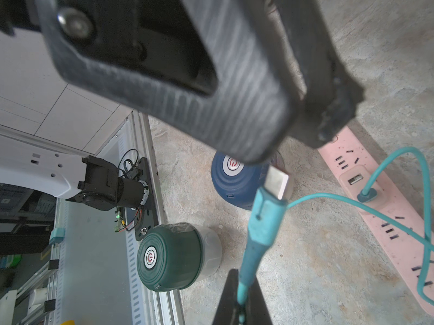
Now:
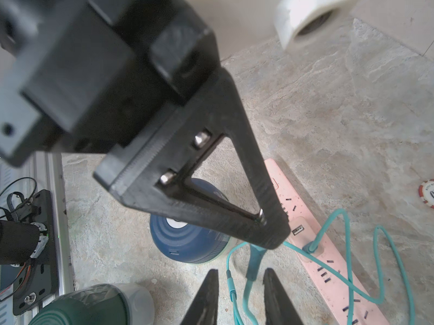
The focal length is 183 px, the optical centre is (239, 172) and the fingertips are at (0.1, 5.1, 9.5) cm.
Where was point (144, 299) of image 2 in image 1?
[214, 239]
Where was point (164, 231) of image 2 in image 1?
[222, 179]
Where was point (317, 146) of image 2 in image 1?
[396, 86]
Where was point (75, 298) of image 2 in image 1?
[166, 227]
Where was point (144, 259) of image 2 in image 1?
[212, 209]
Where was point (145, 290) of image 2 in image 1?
[214, 233]
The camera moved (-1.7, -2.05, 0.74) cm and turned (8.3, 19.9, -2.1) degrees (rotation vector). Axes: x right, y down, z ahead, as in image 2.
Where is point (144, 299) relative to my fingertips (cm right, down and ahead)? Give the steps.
Match in image 1: (214, 239)
Lens distortion: small, but non-square pixels can throw off triangulation
Depth ≈ 25.2 cm
Right of the camera ≈ -13.1 cm
Down from the camera ≈ 16.3 cm
Offset = (right, down, depth) - fingertips = (-13.1, 16.3, 25.2) - (0.1, 5.1, 9.5) = (-13.2, 11.2, 15.7) cm
Between the fingers? no
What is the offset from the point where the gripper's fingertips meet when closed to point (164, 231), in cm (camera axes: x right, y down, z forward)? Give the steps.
Match in image 1: (222, 179)
Lens distortion: small, but non-square pixels can throw off triangulation
Depth ≈ 18.3 cm
Right of the camera ≈ -7.6 cm
Down from the camera ≈ 5.5 cm
Offset = (right, down, depth) - fingertips = (-7.6, 5.5, 18.3) - (0.1, 5.1, 9.5) = (-7.7, 0.4, 8.8) cm
Between the fingers? no
